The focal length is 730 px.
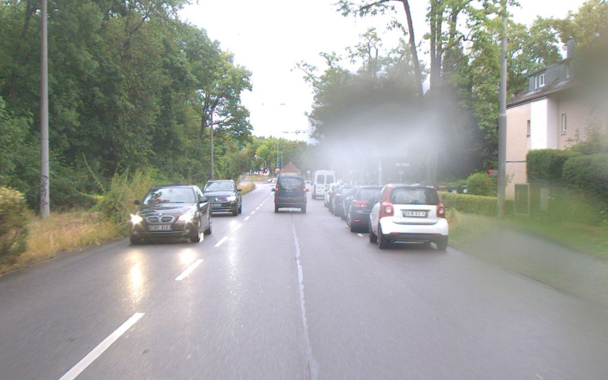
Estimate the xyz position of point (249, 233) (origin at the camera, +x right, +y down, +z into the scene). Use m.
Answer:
(-1.60, 1.21, 21.07)

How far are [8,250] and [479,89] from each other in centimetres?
5470

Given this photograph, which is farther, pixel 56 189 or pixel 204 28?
pixel 204 28

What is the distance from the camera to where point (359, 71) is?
52640 mm

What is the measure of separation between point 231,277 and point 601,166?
12.8m

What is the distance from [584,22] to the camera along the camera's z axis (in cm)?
5742

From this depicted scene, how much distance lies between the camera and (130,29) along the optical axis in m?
47.4

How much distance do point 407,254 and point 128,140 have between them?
3141cm

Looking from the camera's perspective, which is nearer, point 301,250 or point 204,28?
point 301,250

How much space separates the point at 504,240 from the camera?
15.4 m

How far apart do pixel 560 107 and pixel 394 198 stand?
25792 millimetres

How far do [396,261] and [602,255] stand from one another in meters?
3.79

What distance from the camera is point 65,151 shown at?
39332 millimetres

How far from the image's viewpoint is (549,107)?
4006cm

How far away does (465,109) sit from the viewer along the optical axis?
58989 mm

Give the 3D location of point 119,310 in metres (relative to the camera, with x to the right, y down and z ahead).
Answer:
(-2.19, 1.36, 8.60)

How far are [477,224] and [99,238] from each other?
977 cm

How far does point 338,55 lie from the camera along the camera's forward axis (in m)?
63.9

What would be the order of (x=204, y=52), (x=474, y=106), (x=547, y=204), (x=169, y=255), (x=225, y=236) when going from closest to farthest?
(x=169, y=255) → (x=225, y=236) → (x=547, y=204) → (x=474, y=106) → (x=204, y=52)

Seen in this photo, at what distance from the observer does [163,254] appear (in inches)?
613

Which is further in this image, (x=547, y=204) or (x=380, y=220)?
(x=547, y=204)

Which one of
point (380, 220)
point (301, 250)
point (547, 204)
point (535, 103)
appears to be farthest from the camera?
point (535, 103)

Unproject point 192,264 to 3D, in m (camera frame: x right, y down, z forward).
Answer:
(-2.08, 1.32, 13.53)
